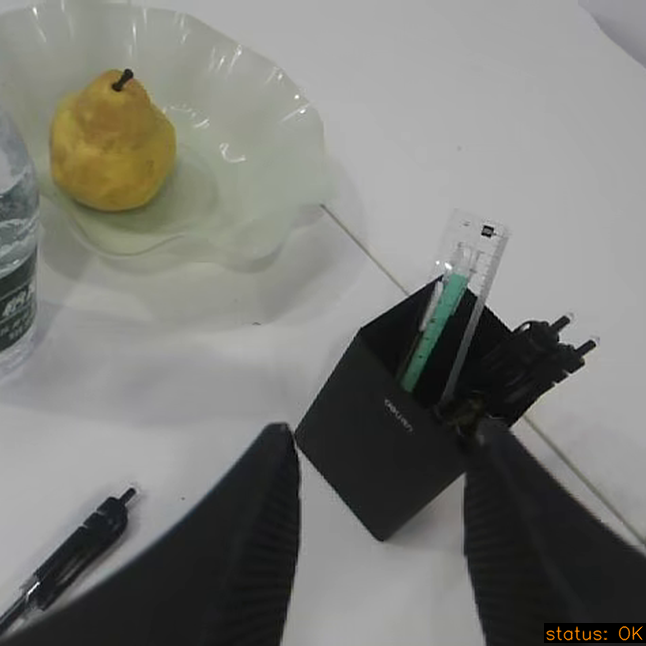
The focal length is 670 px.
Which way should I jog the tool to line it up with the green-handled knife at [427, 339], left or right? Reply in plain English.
The answer is right.
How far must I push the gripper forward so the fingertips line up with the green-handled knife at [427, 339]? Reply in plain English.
Something like 19.6 centimetres.
